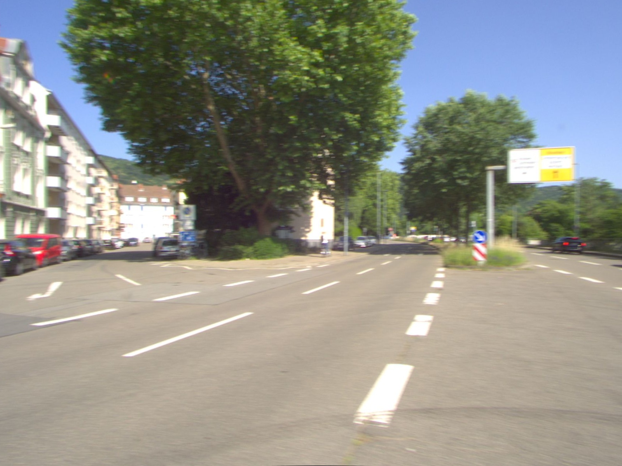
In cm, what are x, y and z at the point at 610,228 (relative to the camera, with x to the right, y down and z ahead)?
(3170, -44, 3978)

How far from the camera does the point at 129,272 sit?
55.0 ft

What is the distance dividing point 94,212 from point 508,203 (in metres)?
59.4

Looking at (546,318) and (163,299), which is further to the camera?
(163,299)

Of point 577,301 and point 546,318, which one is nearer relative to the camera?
point 546,318

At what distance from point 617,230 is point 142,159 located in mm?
46089

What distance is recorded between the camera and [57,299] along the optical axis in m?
9.88

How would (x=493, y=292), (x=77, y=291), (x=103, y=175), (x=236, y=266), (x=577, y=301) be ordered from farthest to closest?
(x=103, y=175) → (x=236, y=266) → (x=77, y=291) → (x=493, y=292) → (x=577, y=301)

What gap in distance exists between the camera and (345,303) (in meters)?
8.63

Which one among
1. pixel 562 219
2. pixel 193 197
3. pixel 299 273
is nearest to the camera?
pixel 299 273

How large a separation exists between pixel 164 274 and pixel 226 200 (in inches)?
565

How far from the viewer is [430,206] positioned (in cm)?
4064

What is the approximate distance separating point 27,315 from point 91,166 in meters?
57.4

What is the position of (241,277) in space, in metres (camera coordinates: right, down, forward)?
(-2.67, 1.68, 14.88)

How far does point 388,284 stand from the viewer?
12.2 metres

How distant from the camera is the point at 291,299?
9178 mm

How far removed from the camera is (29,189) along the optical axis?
31264mm

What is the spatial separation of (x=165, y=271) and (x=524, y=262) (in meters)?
17.5

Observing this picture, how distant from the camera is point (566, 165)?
25.7 metres

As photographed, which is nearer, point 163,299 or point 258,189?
point 163,299

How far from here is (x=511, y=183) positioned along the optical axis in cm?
2840

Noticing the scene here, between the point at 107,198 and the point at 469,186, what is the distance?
70629 mm

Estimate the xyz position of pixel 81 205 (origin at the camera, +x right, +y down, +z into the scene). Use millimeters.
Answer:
(-30019, -3510, 50758)
